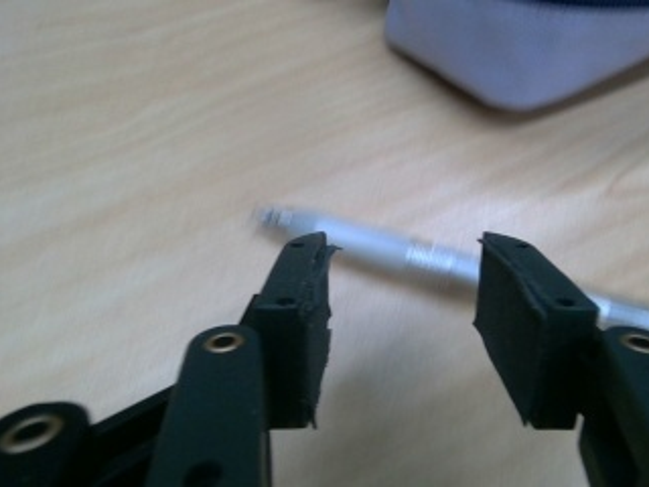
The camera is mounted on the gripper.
How do point <226, 398> and point <516, 27> compare, which is closer to the camera?
Answer:
Point <226, 398>.
What's the camera's distance to point <364, 467> in inches?
Answer:
4.3 inches.
Would the pen at <459, 266> be more than 10 inches from the camera in this shot? (Y/N)
Answer:
N.
From where the camera is, is point <587, 345> the more distant one compared to point <481, 67>? (Y/N)
Answer:
N.
Can you estimate how far point <45, 155> is from the pen at <459, 266> in inches?
Answer:
6.5 inches.
Of point <155, 416> and point <45, 155>, which one is farther from the camera?
Answer:
Point <45, 155>.
Could you work out the distance between point <587, 345> and point <155, 416> in inches?
Answer:
2.6 inches.
